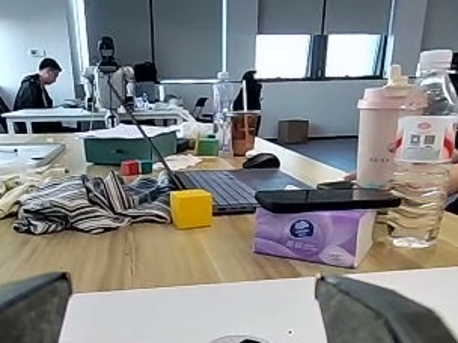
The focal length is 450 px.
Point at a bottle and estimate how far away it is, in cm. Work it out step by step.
Position in the image: (430, 121)
Edges: (411, 247), (437, 51)
Span in the image = sqrt((437 - 411)^2 + (247 - 51)^2) = 198 px
Physical span ≈ 22.7 cm
Distance = focal length * physical span / span in the image = 450 * 22.7 / 198 = 51.6 cm
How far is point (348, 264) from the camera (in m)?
0.513
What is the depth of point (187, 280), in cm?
48.8
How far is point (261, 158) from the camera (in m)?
1.060
